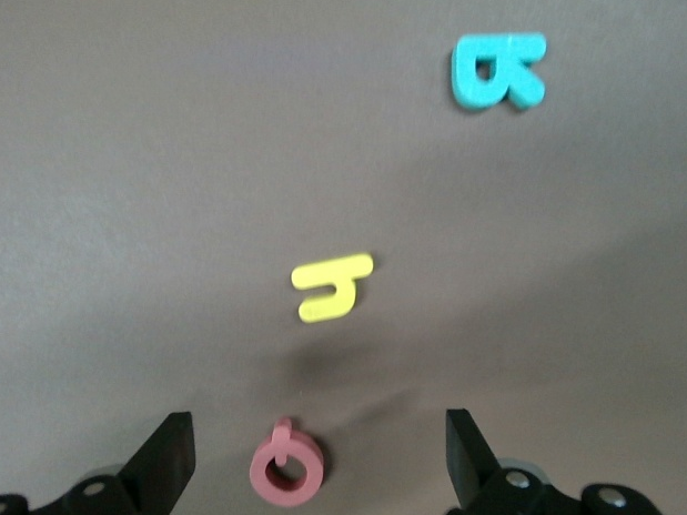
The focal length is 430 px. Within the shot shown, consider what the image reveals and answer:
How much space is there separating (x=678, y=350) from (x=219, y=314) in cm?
20.3

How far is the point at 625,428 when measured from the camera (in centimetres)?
19.3

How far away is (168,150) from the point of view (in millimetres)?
178

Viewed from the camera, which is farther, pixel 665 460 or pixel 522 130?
pixel 665 460

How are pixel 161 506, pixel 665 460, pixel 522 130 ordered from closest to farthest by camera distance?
pixel 161 506
pixel 522 130
pixel 665 460

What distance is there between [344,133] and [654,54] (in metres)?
0.128

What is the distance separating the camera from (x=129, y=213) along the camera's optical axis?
181 millimetres

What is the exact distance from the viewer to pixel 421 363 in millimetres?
189

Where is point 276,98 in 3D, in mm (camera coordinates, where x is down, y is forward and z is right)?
(-65, 174, -27)

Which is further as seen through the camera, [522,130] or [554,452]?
[554,452]

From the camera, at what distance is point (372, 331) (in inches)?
7.36

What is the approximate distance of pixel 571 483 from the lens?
197mm

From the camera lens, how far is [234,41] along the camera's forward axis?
17.1cm

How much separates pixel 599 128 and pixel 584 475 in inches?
6.16

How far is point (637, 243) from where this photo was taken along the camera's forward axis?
0.180m

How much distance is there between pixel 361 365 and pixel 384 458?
47 millimetres

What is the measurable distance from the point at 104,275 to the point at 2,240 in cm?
4.6

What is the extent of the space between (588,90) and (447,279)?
95mm

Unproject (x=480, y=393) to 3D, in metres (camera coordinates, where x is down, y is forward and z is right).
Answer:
(0.061, 0.191, 0.061)

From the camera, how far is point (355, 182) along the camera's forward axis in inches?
7.02

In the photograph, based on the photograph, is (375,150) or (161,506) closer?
(161,506)

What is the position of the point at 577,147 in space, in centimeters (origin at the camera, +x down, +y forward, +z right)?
(-4.6, 17.5, 9.6)

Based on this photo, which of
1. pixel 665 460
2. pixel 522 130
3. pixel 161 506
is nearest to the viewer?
pixel 161 506
